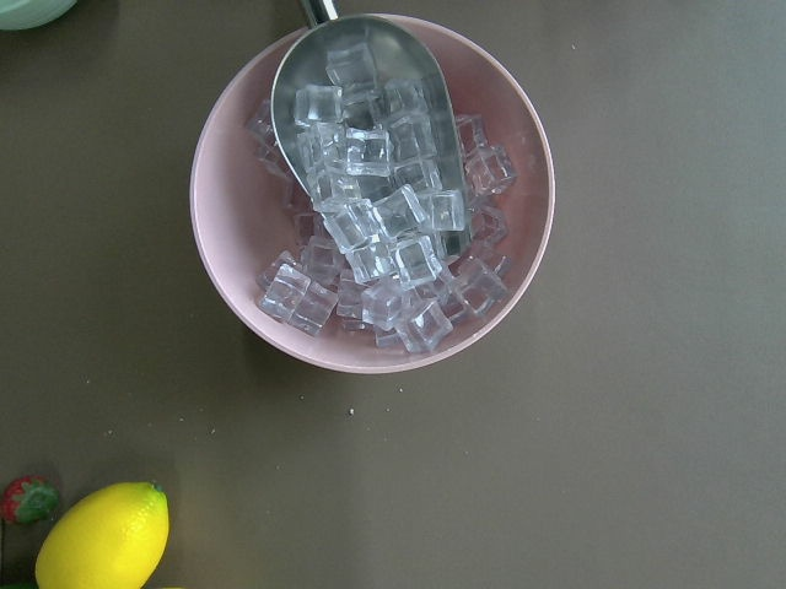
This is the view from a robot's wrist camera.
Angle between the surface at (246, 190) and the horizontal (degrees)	72
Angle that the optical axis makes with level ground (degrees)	85
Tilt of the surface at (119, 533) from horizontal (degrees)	34
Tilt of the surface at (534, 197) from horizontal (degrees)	80
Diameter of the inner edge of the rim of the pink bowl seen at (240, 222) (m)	0.19
